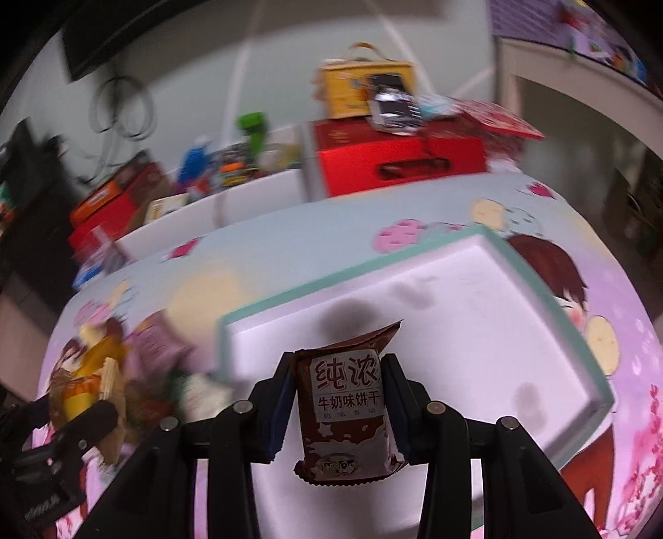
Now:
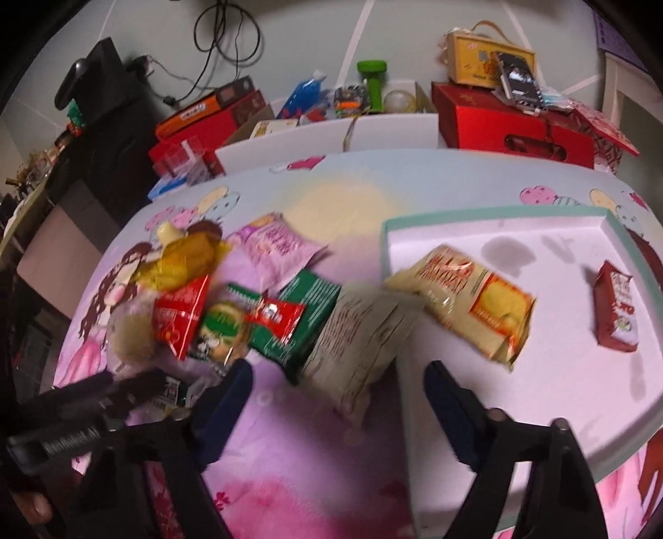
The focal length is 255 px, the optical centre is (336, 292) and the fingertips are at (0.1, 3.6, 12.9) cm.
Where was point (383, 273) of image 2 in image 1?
[221, 366]
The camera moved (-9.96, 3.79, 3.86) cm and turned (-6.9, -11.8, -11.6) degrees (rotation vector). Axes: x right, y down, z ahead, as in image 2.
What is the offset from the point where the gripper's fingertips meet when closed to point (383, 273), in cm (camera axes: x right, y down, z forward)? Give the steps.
In image 1: (221, 366)
Lens distortion: too large to triangulate
Depth by eye ≈ 19.6 cm
Right of the camera = (x − centre x) × depth ÷ focal length = (383 − 336) × 19.6 ÷ 255 = 3.6 cm
Down from the camera = (y − centre y) × depth ÷ focal length = (273 − 292) × 19.6 ÷ 255 = -1.5 cm
From the fingertips = (right, down, depth) − fingertips = (3.6, -1.5, 19.6) − (0.1, 3.6, 12.9) = (3.5, -5.1, 6.7) cm
Between the fingers? no
